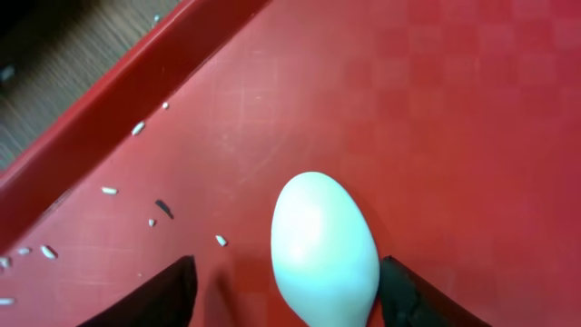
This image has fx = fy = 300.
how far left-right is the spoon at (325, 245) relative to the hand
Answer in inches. Estimate: 0.5in to the right.
